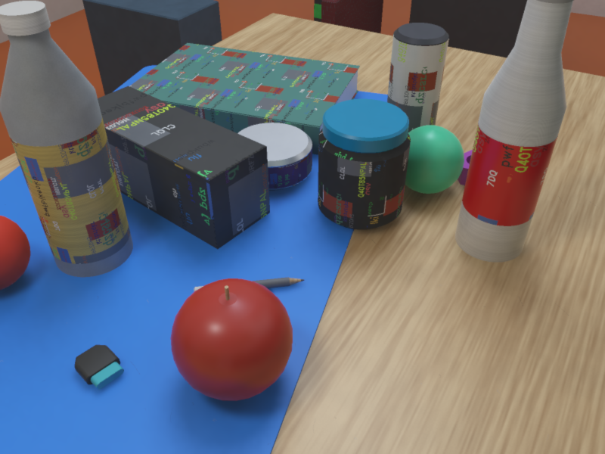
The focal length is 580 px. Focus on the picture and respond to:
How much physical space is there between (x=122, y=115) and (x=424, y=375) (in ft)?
1.190

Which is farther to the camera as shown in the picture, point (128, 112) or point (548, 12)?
point (128, 112)

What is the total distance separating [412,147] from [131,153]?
0.259m

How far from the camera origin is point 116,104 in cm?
56.6

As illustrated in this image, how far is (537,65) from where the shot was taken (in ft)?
1.315

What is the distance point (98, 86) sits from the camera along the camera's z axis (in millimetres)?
2546

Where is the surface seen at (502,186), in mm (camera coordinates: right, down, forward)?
(157, -32, 451)

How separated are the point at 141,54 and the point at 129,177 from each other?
60.75 inches

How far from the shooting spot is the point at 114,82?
209.3cm

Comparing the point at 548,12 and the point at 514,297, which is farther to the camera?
the point at 514,297

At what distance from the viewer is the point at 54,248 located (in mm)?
471

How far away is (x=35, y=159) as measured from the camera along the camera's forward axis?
41.1 centimetres

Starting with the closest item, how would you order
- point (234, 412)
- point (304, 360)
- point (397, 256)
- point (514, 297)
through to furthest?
point (234, 412) → point (304, 360) → point (514, 297) → point (397, 256)

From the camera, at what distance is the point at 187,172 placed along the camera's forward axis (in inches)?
18.76

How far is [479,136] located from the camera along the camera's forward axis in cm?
45.1

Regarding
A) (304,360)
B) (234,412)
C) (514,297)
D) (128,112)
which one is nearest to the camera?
(234,412)

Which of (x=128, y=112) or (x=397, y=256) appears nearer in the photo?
(x=397, y=256)

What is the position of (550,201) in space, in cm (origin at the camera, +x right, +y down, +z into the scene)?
(24.5, -2.5, 56.8)

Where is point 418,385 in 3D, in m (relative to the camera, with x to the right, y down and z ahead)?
(0.081, 0.110, 0.399)

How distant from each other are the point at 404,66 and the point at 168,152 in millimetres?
240

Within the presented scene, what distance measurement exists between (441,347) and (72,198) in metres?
0.297

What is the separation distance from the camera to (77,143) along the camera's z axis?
412mm

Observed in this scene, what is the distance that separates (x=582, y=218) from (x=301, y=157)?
0.275 meters
